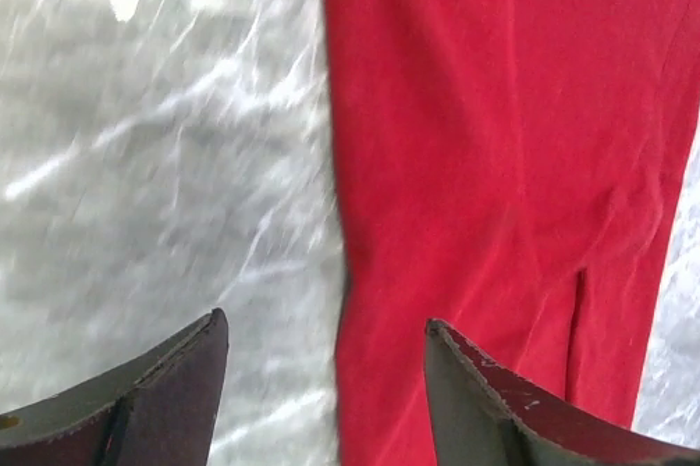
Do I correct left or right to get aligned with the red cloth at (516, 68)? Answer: Right.
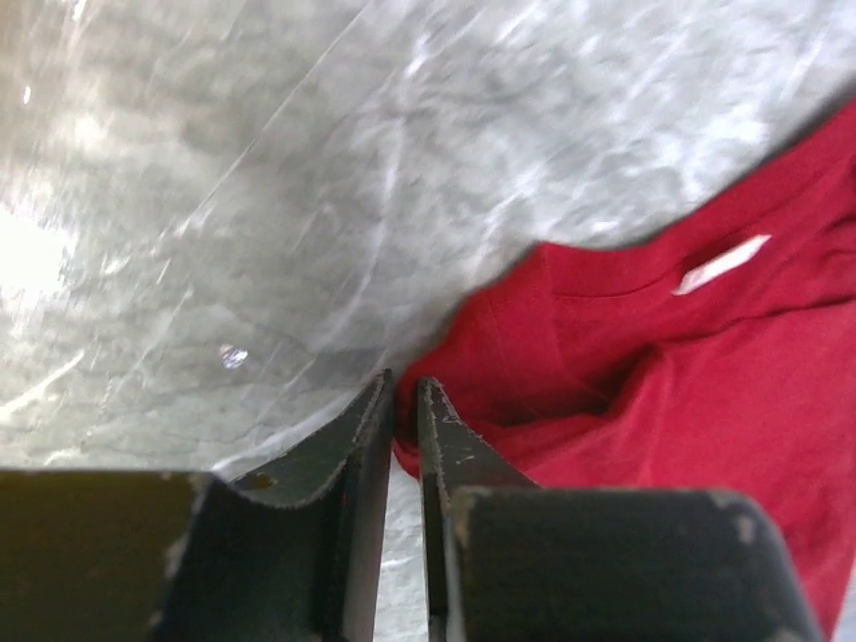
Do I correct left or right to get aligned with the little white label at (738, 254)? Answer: Right.
